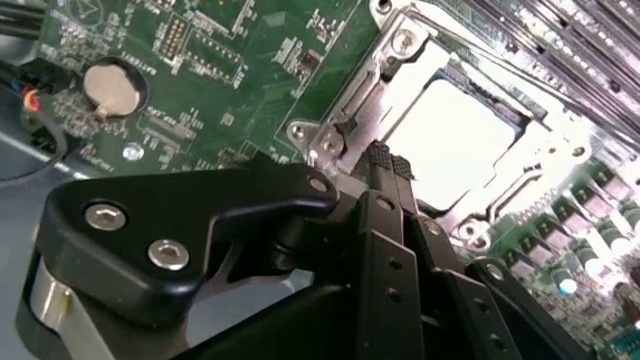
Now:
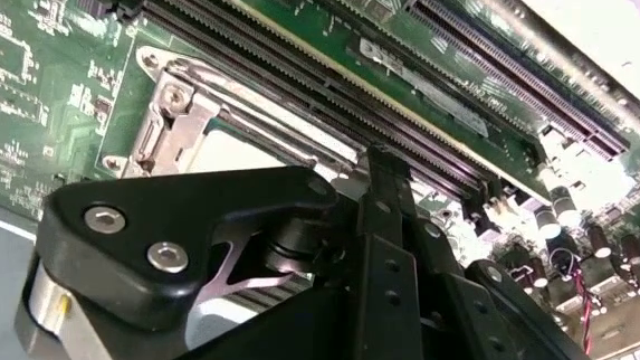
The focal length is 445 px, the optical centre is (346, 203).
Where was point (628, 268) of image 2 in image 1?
out of view
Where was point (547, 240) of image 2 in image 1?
out of view
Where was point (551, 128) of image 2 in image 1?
out of view
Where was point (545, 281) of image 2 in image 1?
out of view
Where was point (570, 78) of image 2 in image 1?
out of view
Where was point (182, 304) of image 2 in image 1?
on the gripper
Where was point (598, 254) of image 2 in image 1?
out of view
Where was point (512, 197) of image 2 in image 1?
out of view
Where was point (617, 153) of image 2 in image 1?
out of view
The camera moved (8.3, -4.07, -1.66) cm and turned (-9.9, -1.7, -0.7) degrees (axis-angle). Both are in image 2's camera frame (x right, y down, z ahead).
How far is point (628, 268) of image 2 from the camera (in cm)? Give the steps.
Same point in image 1: out of view, so can't triangulate
Estimated depth ≈ 18.7 cm
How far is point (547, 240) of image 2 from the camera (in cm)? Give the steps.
Same point in image 1: out of view, so can't triangulate
Estimated depth ≈ 18.9 cm
